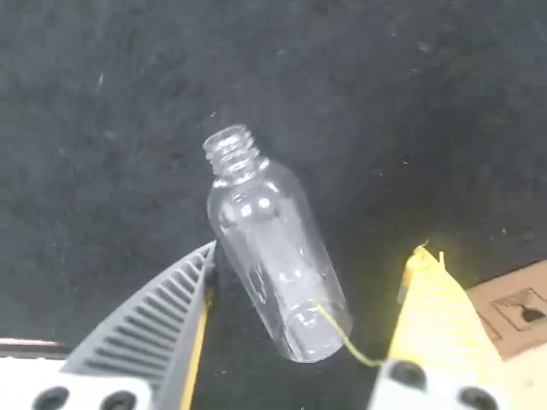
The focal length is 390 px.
For this photo, is the spot at x=439, y=338 or the spot at x=297, y=121 closer to the camera? Tell me briefly.
Going with the spot at x=439, y=338.
what's the real distance the spot at x=534, y=219 to the spot at x=124, y=159
Tell me briefly.
I get 20.4 cm.
Is the gap between the camera and the spot at x=25, y=161 smaller than 8 cm?
No.
For this image, determine the depth of the spot at x=534, y=219. Tell me briefly.
That's 19.8 cm.
the spot at x=124, y=159 further than 30 cm from cam
No.
Distance of the spot at x=25, y=161 relative to the spot at x=379, y=123? Tell me briefly.
Around 15.8 cm.
Depth reading at the spot at x=379, y=123? Tell me briefly.
Around 17.5 cm.
Can you tell how far the spot at x=43, y=67 is from the camera? Tell me briefly.
Around 15.9 cm.
